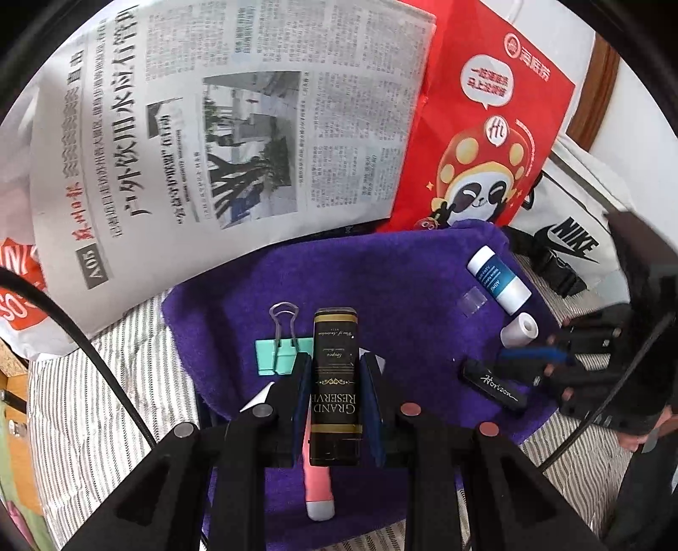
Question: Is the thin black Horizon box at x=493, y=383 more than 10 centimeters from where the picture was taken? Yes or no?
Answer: Yes

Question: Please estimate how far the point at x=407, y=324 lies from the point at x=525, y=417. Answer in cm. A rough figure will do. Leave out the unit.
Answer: 15

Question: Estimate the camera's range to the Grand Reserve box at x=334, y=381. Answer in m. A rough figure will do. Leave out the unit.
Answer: 0.12

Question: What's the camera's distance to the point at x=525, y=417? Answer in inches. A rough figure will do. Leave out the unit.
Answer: 7

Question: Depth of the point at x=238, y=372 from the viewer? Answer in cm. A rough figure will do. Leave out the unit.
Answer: 17

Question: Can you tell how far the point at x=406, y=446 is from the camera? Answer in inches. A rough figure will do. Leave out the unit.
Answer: 3

